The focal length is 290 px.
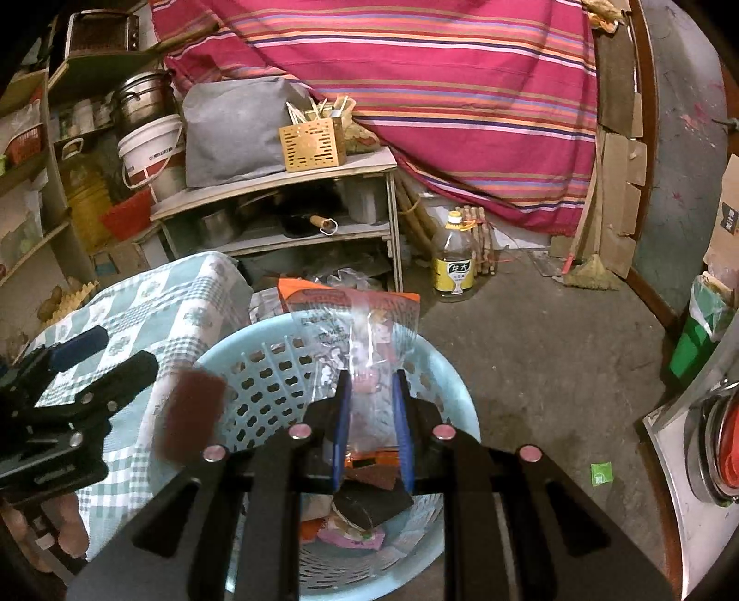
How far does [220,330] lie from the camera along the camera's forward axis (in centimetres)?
36.0

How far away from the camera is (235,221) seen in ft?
2.862

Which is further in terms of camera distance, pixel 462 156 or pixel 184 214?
pixel 462 156

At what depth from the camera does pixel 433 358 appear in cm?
21.5

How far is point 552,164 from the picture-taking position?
92.1 centimetres

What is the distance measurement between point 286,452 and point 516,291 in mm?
1183

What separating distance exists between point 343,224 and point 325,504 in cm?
71.4

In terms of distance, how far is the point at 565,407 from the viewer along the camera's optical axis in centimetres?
63.3

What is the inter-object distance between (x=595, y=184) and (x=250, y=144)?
141.5 centimetres

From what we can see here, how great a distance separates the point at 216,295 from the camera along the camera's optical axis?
397 millimetres

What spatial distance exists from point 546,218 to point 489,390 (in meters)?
0.869

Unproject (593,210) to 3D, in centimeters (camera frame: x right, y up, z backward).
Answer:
(104.7, 43.9, -98.0)

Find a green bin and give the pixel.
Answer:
[698, 342]

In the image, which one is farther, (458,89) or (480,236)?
(480,236)

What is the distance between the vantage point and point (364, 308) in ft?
0.474

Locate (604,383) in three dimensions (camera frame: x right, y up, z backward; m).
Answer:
(0.748, -0.257, -0.654)

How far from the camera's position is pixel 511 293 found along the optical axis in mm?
1065

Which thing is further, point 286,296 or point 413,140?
point 413,140
